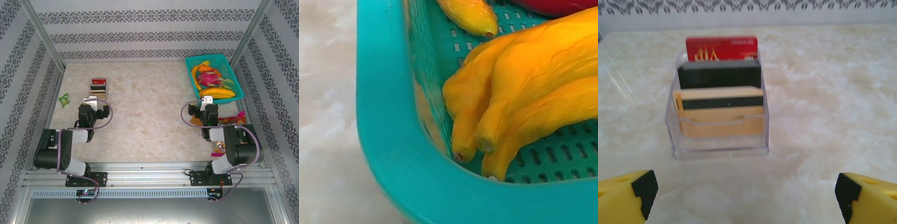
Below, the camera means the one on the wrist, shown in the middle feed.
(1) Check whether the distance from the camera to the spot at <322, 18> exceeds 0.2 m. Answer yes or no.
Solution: yes
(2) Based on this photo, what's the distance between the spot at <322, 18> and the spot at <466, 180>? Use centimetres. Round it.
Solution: 23 cm
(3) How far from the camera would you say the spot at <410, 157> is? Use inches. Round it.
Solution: 3 in
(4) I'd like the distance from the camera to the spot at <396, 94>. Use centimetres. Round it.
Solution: 9 cm
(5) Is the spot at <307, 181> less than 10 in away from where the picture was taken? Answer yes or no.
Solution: yes
